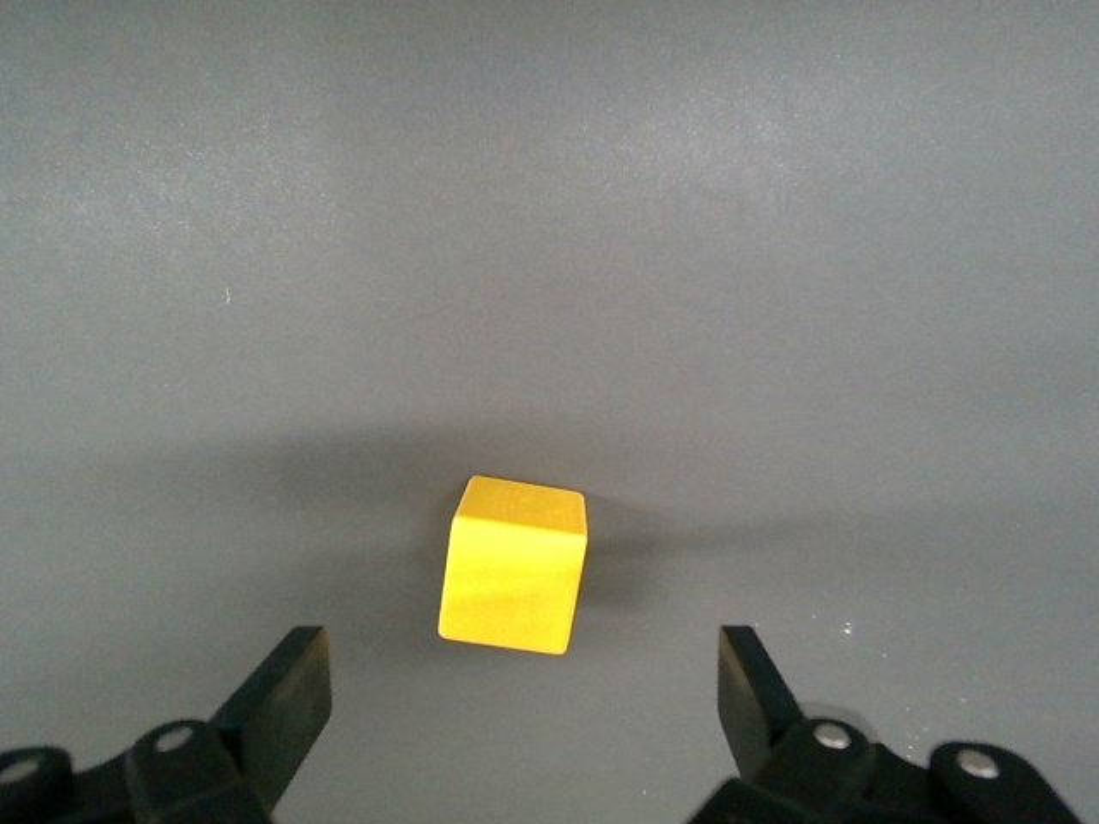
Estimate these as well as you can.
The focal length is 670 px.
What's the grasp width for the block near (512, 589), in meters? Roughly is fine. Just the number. 0.05
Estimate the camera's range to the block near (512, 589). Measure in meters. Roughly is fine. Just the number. 0.24
